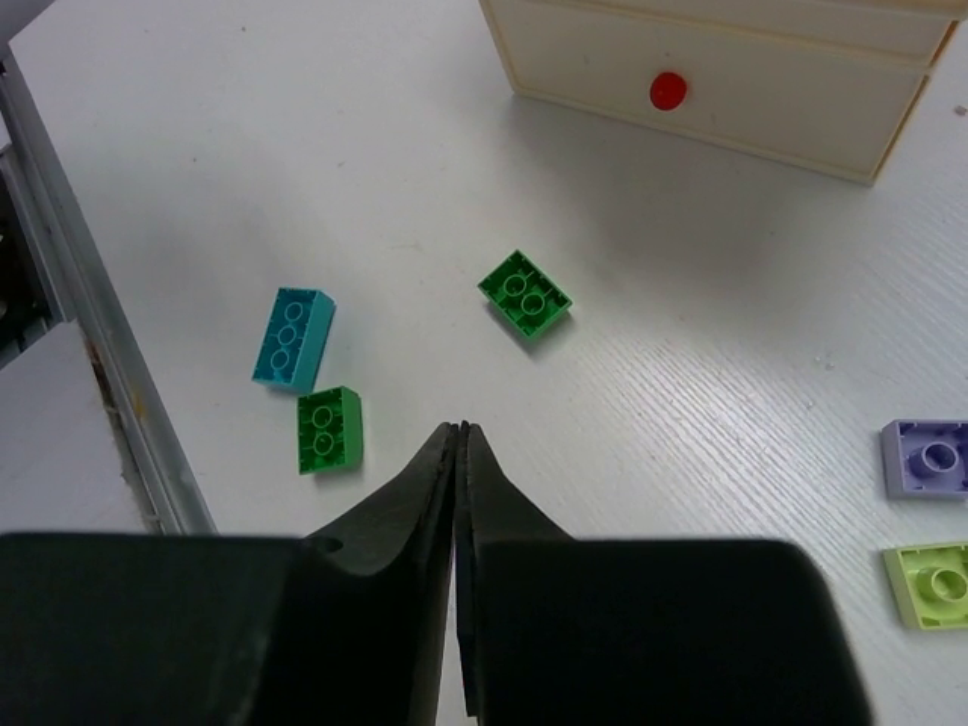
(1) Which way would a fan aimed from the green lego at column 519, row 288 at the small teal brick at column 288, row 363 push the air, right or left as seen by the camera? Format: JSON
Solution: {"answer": "left"}
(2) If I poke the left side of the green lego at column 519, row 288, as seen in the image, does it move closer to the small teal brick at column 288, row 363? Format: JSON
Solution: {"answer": "no"}
